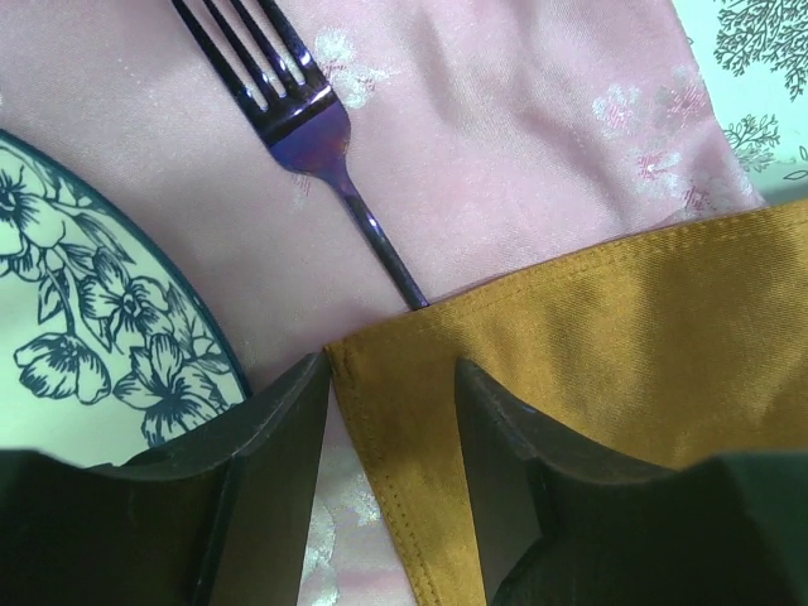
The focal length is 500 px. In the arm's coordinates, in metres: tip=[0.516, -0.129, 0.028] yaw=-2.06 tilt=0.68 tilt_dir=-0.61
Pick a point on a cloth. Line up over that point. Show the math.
Cloth: pixel (660, 341)
Going straight down, the gripper lands at: (389, 367)
Gap right in the picture ≈ 0.084 m
Gap up in the picture ≈ 0.008 m
Picture right, in the arm's axes = (cos(yaw), sin(yaw)) = (cos(-2.06), sin(-2.06)) = (-0.470, -0.883)
Picture up, in the arm's axes = (-sin(yaw), cos(yaw)) = (0.883, -0.470)
Move = gap right × picture right + gap up × picture up = 0.084 × (-0.470, -0.883) + 0.008 × (0.883, -0.470) = (-0.032, -0.078) m
Goal = tip + move = (0.516, -0.129) + (-0.032, -0.078) = (0.484, -0.207) m
Length of the move = √((-0.032)² + (-0.078)²) = 0.084 m
Lined up to begin with (within 0.02 m)? 0.084 ≥ 0.02, so no
